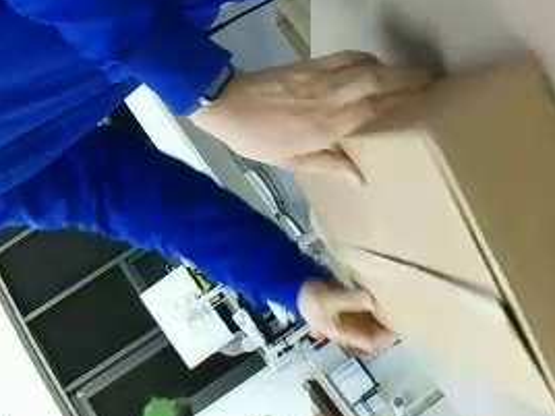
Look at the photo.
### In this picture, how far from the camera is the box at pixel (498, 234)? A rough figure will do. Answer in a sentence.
The z-distance from the camera to the box at pixel (498, 234) is 480mm.

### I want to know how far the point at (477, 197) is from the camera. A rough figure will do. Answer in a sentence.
The point at (477, 197) has a depth from the camera of 474mm.

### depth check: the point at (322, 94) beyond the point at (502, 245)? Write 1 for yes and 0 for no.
1

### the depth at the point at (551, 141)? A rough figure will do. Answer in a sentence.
The camera is separated from the point at (551, 141) by 492mm.

